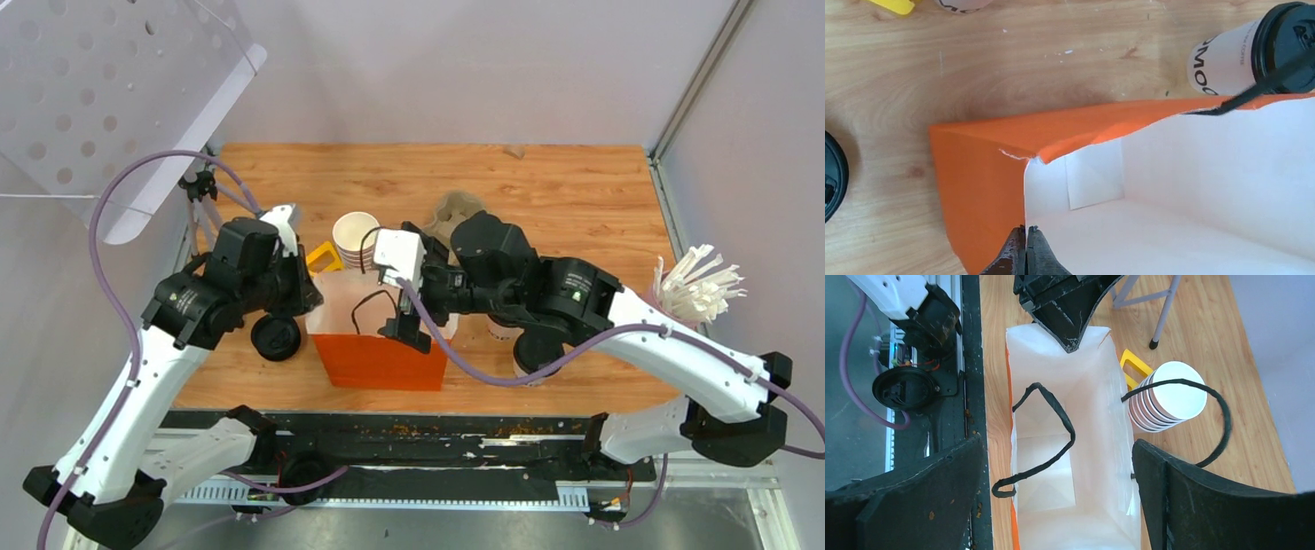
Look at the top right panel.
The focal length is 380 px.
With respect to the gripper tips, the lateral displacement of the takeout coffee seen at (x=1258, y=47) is 20.8 cm right.
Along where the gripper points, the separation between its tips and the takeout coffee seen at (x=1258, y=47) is 24.0 cm.
